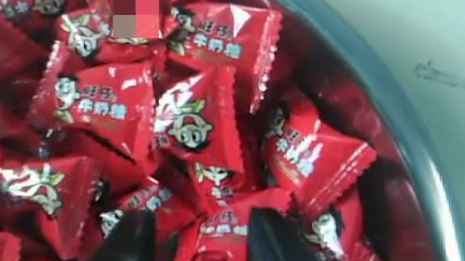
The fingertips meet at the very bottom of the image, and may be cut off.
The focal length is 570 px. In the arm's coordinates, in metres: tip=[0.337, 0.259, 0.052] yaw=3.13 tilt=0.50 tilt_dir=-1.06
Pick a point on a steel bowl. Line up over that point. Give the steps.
Steel bowl: at (414, 228)
Where the gripper would land: (236, 222)
Error right in the picture ≈ 0.047 m
Error up in the picture ≈ 0.001 m
Picture right, in the arm's axes = (cos(yaw), sin(yaw)) = (cos(3.13), sin(3.13)) = (-1.000, 0.012)
Picture up, in the arm's axes = (-sin(yaw), cos(yaw)) = (-0.012, -1.000)
Move = error right × picture right + error up × picture up = 0.047 × (-1.000, 0.012) + 0.001 × (-0.012, -1.000) = (-0.047, 0.000) m
Goal = tip + move = (0.337, 0.259) + (-0.047, 0.000) = (0.290, 0.259) m
Length of the move = √((-0.047)² + 0.000²) = 0.047 m
Lined up before the move (within 0.02 m)? 0.047 ≥ 0.02, so no
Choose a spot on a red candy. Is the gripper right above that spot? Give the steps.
Red candy: at (314, 161)
Where the gripper would land: (236, 222)
Error right in the picture ≈ 0.021 m
Error up in the picture ≈ 0.017 m
Picture right, in the arm's axes = (cos(yaw), sin(yaw)) = (cos(3.13), sin(3.13)) = (-1.000, 0.012)
Picture up, in the arm's axes = (-sin(yaw), cos(yaw)) = (-0.012, -1.000)
Move = error right × picture right + error up × picture up = 0.021 × (-1.000, 0.012) + 0.017 × (-0.012, -1.000) = (-0.021, -0.017) m
Goal = tip + move = (0.337, 0.259) + (-0.021, -0.017) = (0.316, 0.242) m
Length of the move = √((-0.021)² + (-0.017)²) = 0.027 m
Lined up (within 0.02 m)? 0.027 ≥ 0.02, so no
